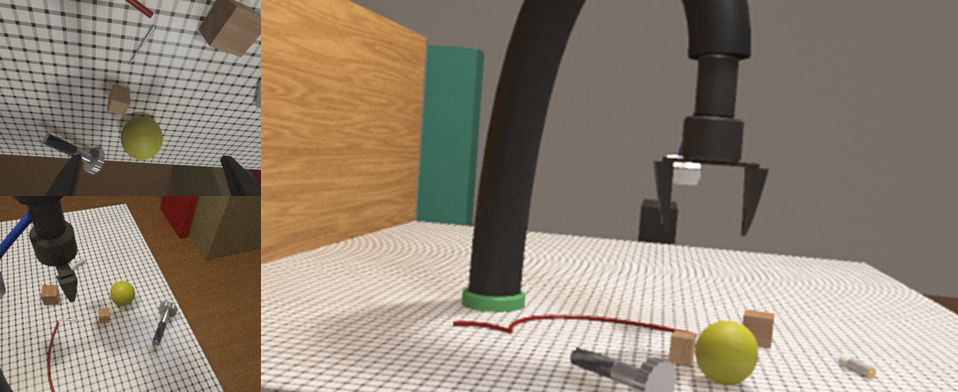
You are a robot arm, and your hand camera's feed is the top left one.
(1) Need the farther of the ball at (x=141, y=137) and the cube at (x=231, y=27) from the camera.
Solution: the ball
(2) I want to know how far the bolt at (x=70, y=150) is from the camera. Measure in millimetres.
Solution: 324 millimetres
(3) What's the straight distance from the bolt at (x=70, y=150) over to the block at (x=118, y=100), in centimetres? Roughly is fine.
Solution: 15 centimetres
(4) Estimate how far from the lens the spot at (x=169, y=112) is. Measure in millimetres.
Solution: 303 millimetres
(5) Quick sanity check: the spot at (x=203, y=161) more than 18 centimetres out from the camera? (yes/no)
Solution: yes
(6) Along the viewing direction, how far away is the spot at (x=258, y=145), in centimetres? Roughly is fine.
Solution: 37 centimetres
